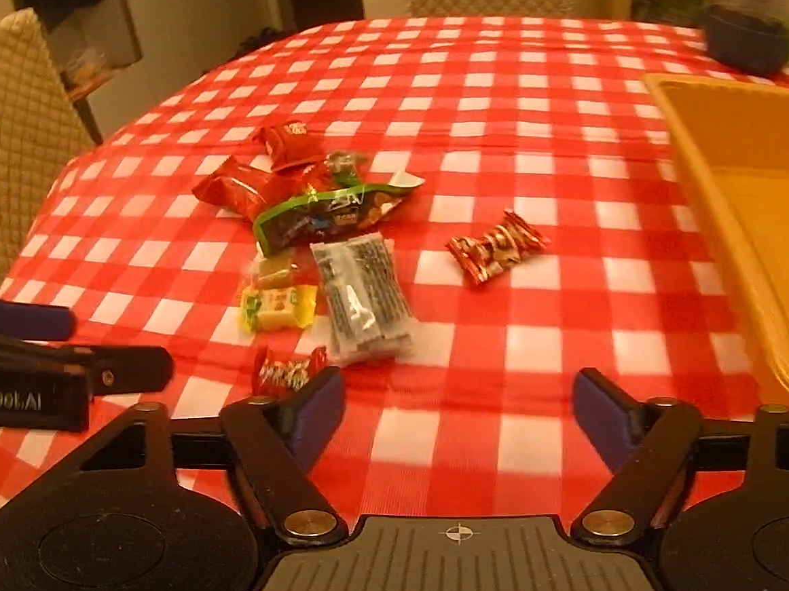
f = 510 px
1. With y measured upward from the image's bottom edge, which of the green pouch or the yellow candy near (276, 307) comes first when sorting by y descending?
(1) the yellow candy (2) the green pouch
2
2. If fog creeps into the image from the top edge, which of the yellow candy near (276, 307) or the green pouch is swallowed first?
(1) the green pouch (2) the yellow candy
1
